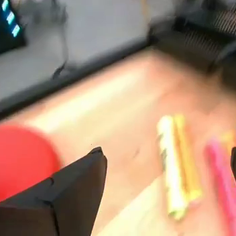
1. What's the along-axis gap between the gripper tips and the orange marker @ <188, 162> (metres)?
0.124 metres
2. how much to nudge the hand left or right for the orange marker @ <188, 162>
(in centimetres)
right: 3.8 centimetres
